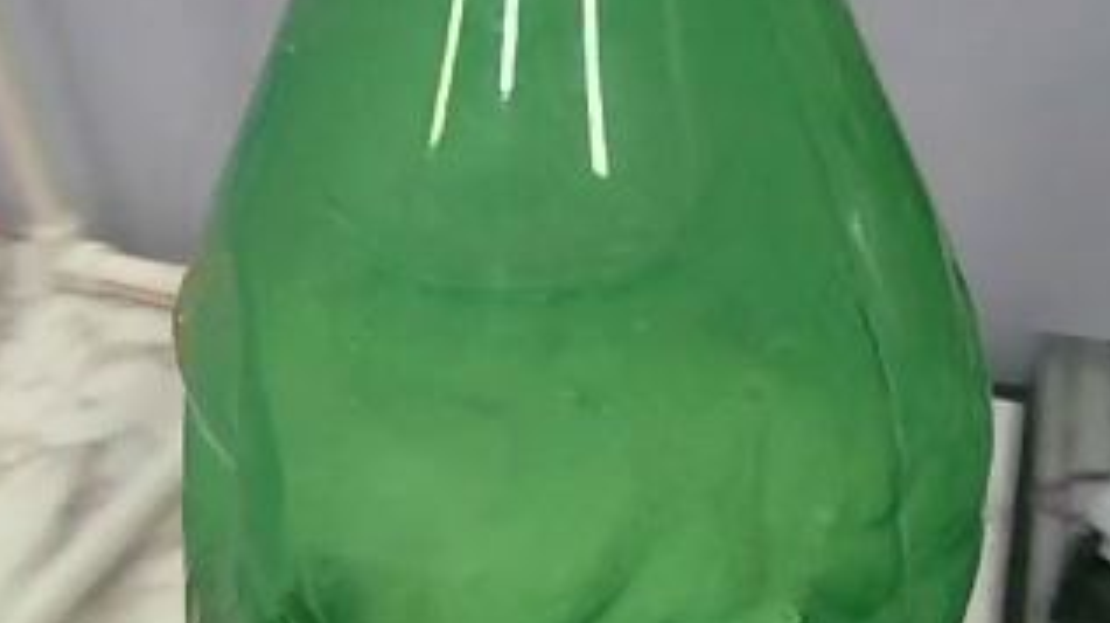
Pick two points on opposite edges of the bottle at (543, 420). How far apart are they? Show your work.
True size ≈ 5.1 cm
Endpoints: (187, 420), (989, 420)
Size in the image = 989 - 187 = 802 px
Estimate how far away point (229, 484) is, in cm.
8.1
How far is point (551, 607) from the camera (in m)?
0.075
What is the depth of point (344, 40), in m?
0.072
